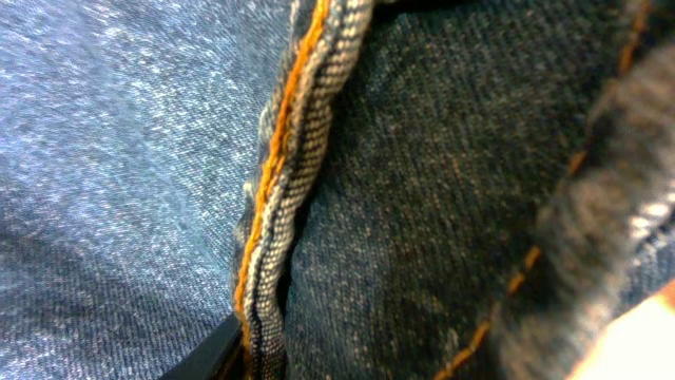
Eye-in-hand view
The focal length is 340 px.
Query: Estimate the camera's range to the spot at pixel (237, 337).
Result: approximately 0.068 meters
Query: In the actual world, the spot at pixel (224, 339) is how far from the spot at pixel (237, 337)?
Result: approximately 0.003 meters
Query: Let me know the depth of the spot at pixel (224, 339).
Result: approximately 0.066 meters
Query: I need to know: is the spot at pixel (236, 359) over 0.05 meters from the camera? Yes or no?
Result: yes
